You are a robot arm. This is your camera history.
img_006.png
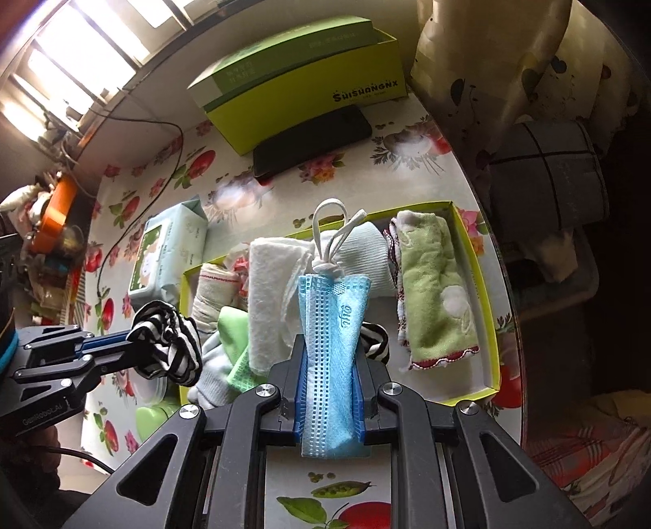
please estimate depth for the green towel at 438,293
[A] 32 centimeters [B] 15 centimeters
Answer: B
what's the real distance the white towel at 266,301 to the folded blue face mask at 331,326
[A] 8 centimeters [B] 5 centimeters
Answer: A
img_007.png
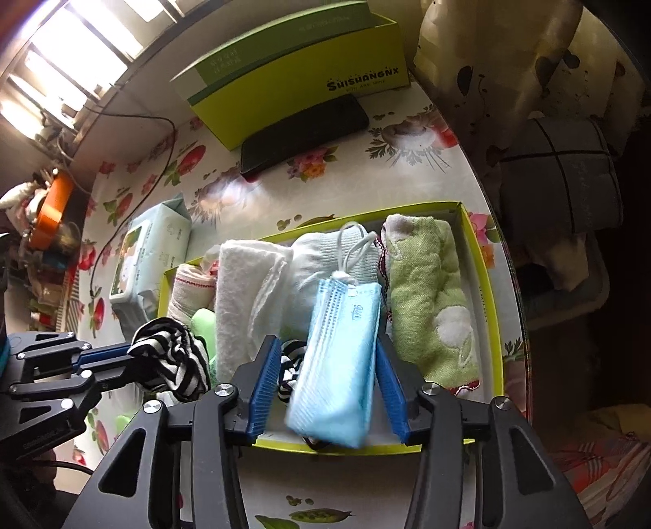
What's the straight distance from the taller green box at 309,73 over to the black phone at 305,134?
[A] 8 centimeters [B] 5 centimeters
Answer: A
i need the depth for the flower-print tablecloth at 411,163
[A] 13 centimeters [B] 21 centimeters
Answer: B
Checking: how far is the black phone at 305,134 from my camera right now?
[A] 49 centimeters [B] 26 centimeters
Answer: B
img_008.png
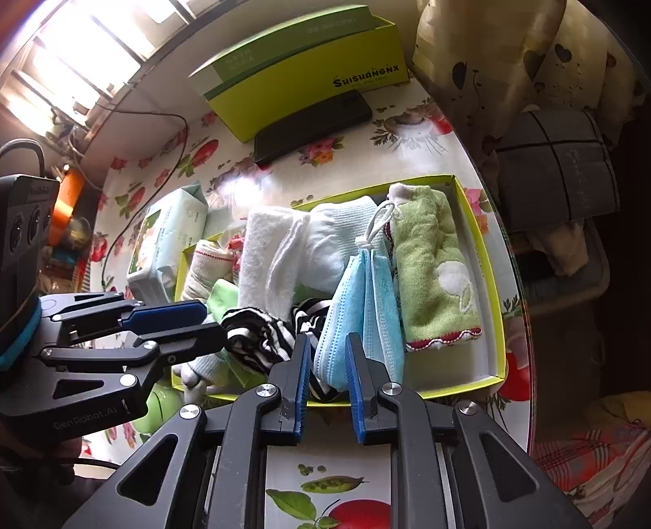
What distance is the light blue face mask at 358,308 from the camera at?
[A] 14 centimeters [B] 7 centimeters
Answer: A
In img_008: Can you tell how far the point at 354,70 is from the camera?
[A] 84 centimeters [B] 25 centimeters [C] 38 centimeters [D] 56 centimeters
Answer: B
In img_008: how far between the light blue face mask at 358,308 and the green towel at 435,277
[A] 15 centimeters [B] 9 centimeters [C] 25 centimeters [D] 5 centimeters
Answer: D
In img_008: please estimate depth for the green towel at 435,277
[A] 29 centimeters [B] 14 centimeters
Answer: B
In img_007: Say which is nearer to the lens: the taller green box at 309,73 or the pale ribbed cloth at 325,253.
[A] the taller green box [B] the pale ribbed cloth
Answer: B
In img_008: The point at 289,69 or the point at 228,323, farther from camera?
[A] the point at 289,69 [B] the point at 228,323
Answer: A
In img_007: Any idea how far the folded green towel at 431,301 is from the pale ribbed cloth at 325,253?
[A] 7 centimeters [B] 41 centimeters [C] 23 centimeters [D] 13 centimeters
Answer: A
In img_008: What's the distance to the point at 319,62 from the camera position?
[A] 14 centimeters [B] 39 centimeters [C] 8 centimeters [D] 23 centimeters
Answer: D
